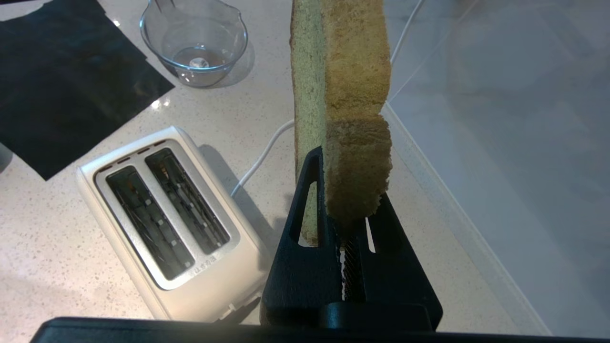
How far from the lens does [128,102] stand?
0.534 meters

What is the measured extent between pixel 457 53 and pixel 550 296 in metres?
0.437

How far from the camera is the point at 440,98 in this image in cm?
54.3

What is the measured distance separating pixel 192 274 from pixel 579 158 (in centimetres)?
50.5

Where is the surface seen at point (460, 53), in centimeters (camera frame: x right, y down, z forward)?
(24.1, -18.5, 48.3)

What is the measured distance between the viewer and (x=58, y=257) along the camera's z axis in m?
0.422

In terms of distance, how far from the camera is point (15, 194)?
43.7cm

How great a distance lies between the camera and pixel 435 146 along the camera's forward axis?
59.4 cm

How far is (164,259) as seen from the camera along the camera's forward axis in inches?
12.20

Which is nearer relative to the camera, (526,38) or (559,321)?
(526,38)

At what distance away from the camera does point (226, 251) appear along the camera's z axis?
32.6 centimetres

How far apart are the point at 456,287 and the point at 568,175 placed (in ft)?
0.884

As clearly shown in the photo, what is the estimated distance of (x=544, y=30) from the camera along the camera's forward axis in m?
0.386

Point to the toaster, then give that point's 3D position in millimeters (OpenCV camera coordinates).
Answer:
(167, 214), at (-148, 45, 327)

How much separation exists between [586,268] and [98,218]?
0.648m

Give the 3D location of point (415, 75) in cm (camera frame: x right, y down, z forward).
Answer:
(19.9, -17.5, 56.4)

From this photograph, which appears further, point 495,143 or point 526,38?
point 495,143

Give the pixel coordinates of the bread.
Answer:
[350,95]

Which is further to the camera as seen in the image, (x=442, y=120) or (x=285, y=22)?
(x=285, y=22)
